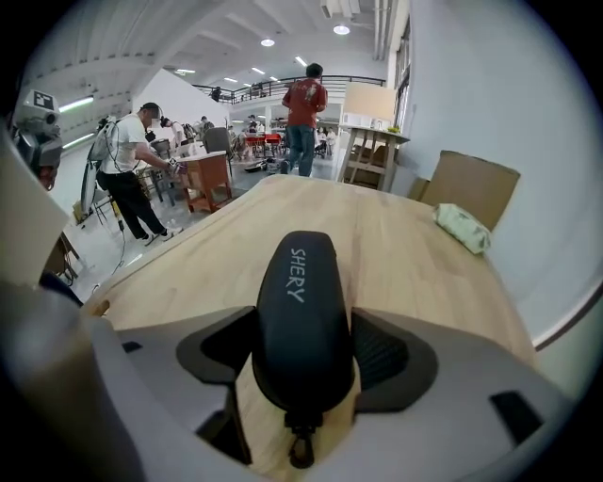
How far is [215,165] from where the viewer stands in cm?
132.7

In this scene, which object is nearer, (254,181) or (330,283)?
(330,283)

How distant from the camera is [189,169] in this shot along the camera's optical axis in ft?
4.024

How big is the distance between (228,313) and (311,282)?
65 millimetres

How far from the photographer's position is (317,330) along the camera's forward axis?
3.34 inches

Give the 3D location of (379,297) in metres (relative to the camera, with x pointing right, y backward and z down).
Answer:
(0.088, -0.145, 0.068)

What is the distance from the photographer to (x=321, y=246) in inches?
5.37

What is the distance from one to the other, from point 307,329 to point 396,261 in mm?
177

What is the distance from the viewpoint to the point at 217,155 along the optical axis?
1.297 m

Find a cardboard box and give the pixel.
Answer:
[468, 189]

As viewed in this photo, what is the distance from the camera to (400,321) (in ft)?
0.218

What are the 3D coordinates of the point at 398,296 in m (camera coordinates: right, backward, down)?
(0.115, -0.146, 0.070)

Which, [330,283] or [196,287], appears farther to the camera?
[196,287]

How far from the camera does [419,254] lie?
0.205 metres

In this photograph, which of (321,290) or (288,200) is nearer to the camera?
(321,290)

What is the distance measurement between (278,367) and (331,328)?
43 mm

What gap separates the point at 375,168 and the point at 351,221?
107.6 cm

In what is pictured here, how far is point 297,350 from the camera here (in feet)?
0.246
